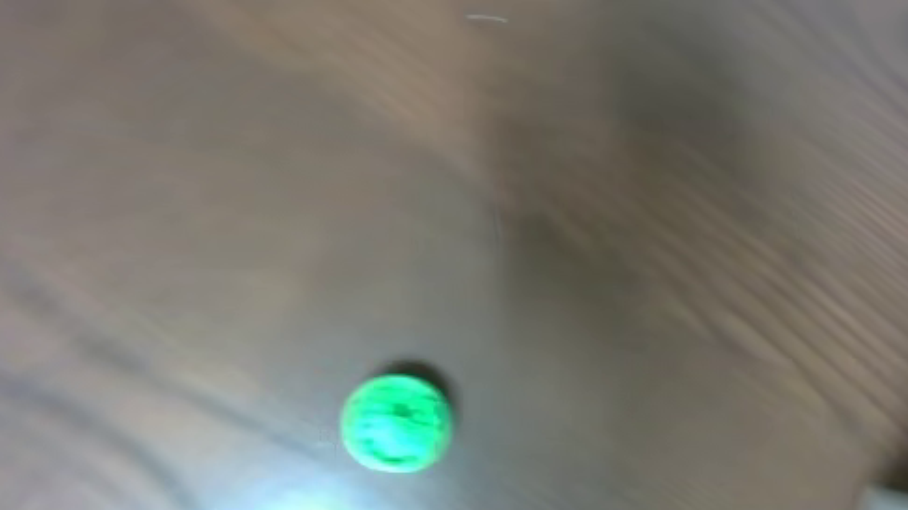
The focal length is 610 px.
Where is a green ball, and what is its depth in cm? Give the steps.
Pixel: (395, 419)
Endpoints: (396, 374), (396, 471)
Apparent size = 471 - 374 = 97 px
Actual size ≈ 5.2 cm
Depth = focal length · actual size / apparent size = 610 · 5.2 / 97 = 32.7 cm
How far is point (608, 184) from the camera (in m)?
0.371
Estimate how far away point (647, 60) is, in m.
0.380
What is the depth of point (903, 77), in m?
0.393
